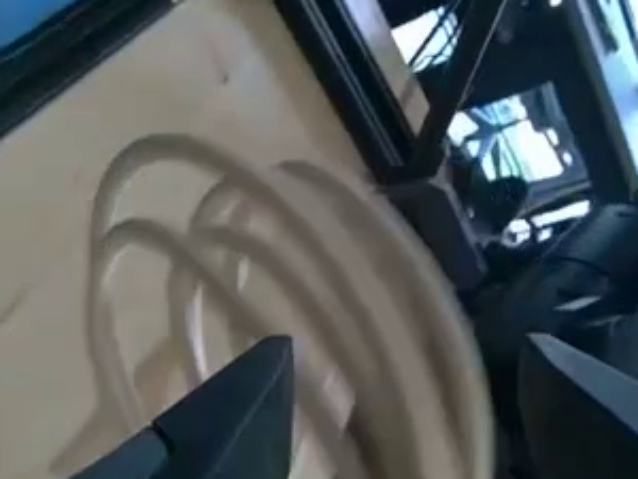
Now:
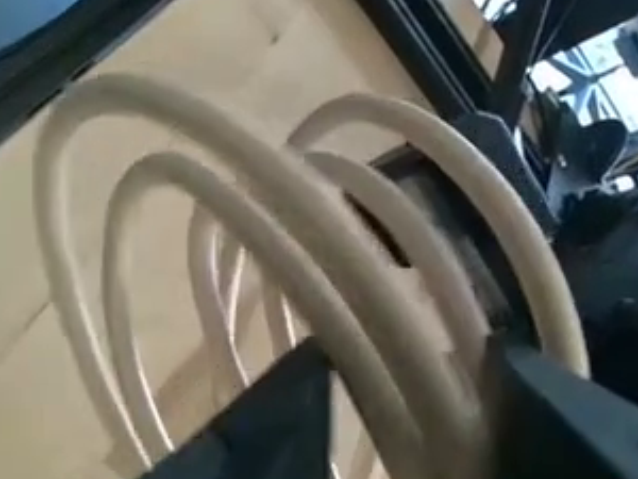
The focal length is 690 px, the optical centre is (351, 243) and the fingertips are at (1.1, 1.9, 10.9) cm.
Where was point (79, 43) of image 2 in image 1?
[52, 69]
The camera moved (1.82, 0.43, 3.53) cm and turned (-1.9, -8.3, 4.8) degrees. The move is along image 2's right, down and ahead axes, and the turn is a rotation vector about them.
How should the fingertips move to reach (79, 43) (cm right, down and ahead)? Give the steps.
In image 1: (52, 69)
Lens distortion: small
With the camera's turn undone = (52, 69) rotated by (1.9, 8.3, -4.8) degrees = (149, 75)
Disparity in x = 149 - 79 = 70 px
Pixels from centre = 149 - 351 = -202 px
Depth = (focal length · move right - pixels from centre · move ahead) / disparity = (690 · 1.82 - (-202) · 3.53) / 70 = (1255.8 - (-713.06)) / 70 = 1968.86 / 70 = 28.1 cm
Right of the camera = (x - centre x) · depth / focal length = (79 - 351) · 28.1 / 690 = -11.1 cm
Down from the camera = (y - centre y) · depth / focal length = (43 - 243) · 28.1 / 690 = -8.1 cm
Offset = (right, down, depth) - fingertips = (-11.1, -8.1, 28.1) - (1.1, 1.9, 10.9) = (-12.2, -10.0, 17.2) cm
Would closing now pinch that exact spot? no
